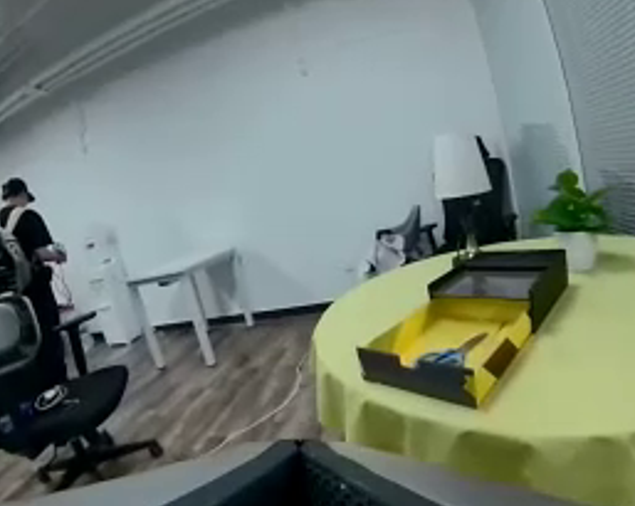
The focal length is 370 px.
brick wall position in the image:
Not found
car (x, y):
Car not visible
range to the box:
0.64 meters
